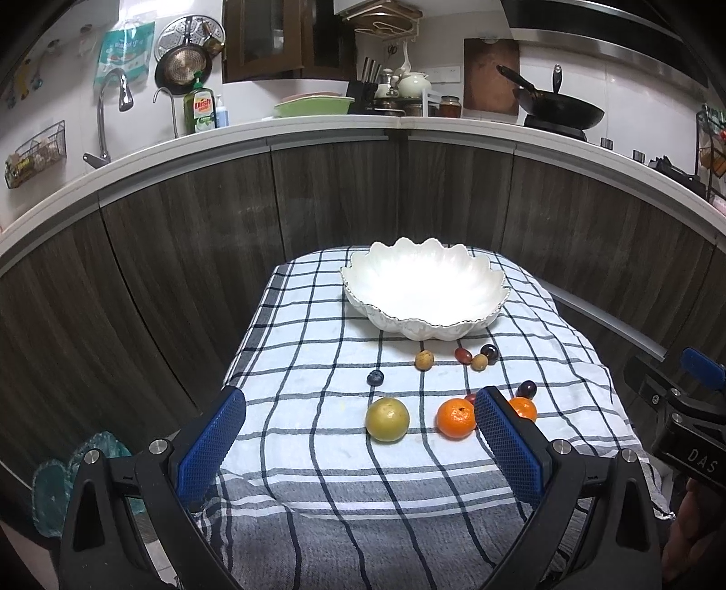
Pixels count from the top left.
Which is nearer in depth, the checked cloth at 318,454 or the white kitchen counter at 318,124?
The checked cloth.
camera to the empty white scalloped bowl at 424,290 distance pls
Measure in cm.
52.1 centimeters.
Guess how far the spot at pixel 480,251 is from the lens. Measure in cm.
65.9 centimeters.
Of the yellow-green fruit at 387,419 and the spot at pixel 392,135, which one is farther from the camera?
The spot at pixel 392,135.
Can you see whether the spot at pixel 158,217 or the blueberry at 375,377 is farther from the camera?
The spot at pixel 158,217.
